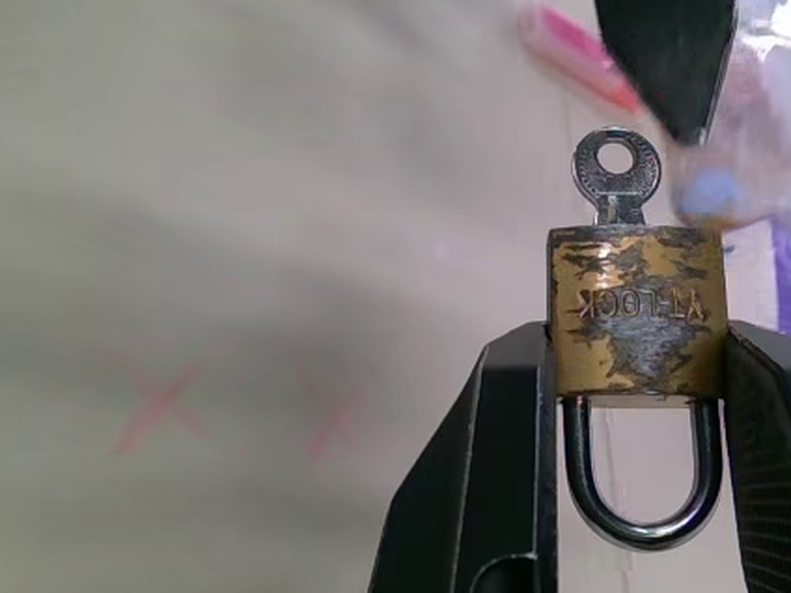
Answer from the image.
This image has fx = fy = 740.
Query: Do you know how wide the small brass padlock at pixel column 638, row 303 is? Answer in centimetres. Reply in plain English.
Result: For the small brass padlock at pixel column 638, row 303, the width is 2.3 centimetres.
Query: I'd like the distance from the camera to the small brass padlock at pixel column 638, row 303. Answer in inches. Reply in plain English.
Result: Along the camera's viewing axis, the small brass padlock at pixel column 638, row 303 is 3.8 inches out.
